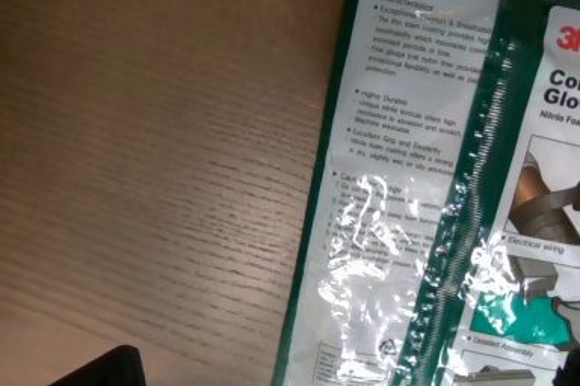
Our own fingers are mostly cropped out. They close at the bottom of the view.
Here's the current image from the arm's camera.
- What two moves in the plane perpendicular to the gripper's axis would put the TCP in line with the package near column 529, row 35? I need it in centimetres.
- 6.7 cm right, 4.8 cm up
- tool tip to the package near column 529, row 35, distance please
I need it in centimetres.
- 14.2 cm
